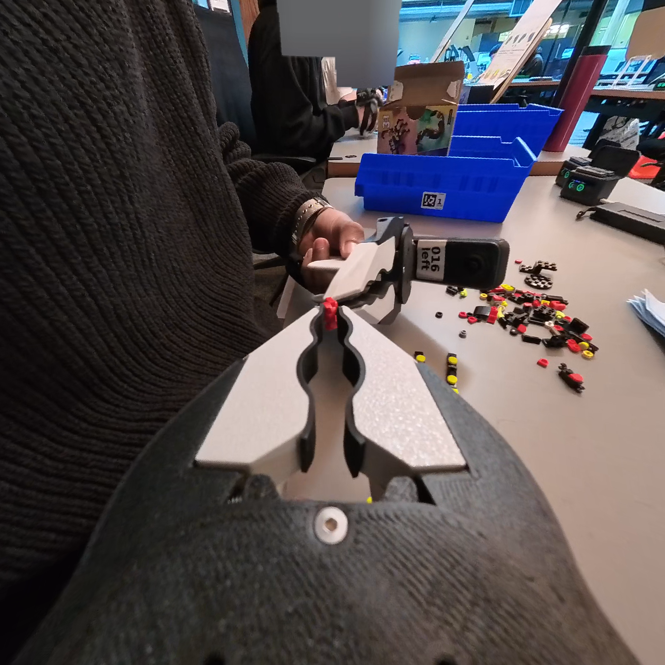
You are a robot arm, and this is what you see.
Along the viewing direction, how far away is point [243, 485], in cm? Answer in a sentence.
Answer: The distance between the lens and point [243, 485] is 6.1 centimetres.
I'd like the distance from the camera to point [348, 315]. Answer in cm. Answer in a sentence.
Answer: Relative to the camera, point [348, 315] sits at a depth of 12.2 centimetres.
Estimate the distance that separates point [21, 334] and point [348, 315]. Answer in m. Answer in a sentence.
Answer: Measured point to point, point [21, 334] and point [348, 315] are 0.127 metres apart.
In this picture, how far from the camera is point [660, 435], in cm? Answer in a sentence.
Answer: The z-distance from the camera to point [660, 435] is 21.4 centimetres.
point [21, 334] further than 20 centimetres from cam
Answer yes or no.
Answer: no
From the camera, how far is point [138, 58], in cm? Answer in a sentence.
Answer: The estimated depth of point [138, 58] from the camera is 15.0 centimetres.
